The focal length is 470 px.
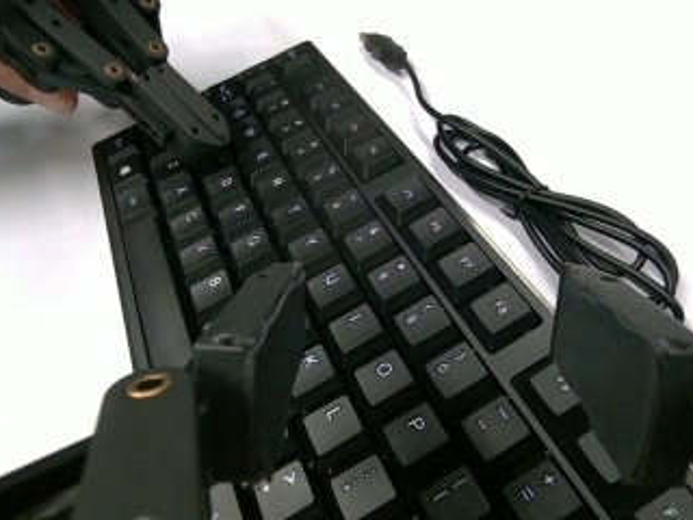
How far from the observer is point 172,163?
22.3cm

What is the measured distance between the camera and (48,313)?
213 mm

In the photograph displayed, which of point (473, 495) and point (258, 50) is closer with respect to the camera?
point (473, 495)

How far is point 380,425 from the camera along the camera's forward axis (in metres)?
0.132

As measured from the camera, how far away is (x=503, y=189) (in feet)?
0.589

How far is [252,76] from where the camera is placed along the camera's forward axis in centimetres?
25.0

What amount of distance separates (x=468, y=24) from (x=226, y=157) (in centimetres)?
16.4

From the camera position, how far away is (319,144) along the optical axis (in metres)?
0.205

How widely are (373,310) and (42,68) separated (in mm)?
155

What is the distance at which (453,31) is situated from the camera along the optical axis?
269 millimetres

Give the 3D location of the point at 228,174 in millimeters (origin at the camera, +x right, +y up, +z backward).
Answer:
(-51, 37, -209)

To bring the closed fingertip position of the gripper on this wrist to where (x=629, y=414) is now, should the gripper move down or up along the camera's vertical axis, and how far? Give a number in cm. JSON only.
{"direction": "down", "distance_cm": 1.7}

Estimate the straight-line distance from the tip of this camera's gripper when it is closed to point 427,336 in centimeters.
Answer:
3.5

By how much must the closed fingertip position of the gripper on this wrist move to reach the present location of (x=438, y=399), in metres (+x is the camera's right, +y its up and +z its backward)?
(0.009, -0.033, -0.021)

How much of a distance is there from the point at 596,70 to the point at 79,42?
0.754 feet

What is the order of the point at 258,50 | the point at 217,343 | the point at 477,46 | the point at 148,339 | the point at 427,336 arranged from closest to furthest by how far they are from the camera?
the point at 217,343, the point at 427,336, the point at 148,339, the point at 477,46, the point at 258,50

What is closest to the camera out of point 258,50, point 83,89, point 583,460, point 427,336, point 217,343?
point 217,343

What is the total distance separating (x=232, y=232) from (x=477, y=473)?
0.123 meters

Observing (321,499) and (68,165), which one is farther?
(68,165)

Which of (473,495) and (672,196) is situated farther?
(672,196)

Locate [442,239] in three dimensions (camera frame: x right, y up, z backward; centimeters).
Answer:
(3.3, 0.7, -15.9)

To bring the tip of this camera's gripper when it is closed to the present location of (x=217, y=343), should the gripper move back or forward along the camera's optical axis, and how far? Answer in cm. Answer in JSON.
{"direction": "back", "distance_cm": 4.3}

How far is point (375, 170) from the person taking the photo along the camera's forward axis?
18.9cm

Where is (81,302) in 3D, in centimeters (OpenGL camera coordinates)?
(-11.4, -1.8, -21.2)

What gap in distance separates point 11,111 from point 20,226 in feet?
0.390

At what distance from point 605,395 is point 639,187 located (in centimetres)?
13.6

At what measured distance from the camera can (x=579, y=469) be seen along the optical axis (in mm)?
113
